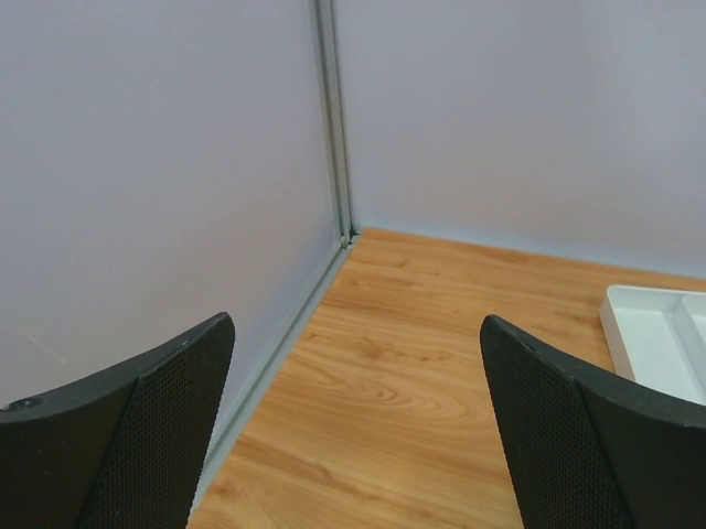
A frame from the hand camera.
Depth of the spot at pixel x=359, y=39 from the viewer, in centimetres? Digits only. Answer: 62.1
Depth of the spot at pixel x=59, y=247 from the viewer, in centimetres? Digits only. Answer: 32.3
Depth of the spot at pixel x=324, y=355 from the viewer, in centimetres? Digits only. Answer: 58.2
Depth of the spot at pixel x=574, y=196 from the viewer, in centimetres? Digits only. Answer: 65.5
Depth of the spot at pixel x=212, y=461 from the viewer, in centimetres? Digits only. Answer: 48.6
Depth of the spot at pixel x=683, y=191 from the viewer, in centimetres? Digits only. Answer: 59.7
